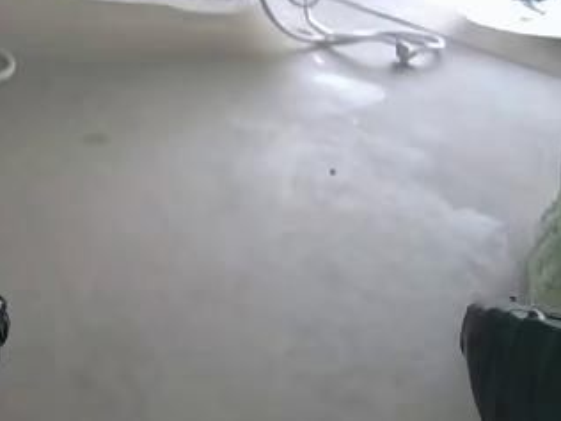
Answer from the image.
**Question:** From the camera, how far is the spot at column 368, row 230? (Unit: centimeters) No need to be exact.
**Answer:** I'd estimate 23 cm.

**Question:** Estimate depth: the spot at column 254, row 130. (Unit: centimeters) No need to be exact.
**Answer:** The spot at column 254, row 130 sits about 27 cm away.

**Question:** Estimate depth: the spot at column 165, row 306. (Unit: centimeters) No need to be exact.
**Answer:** 18 cm or so.

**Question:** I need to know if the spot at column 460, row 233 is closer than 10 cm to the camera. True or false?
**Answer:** False

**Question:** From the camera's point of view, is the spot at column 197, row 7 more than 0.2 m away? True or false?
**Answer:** True

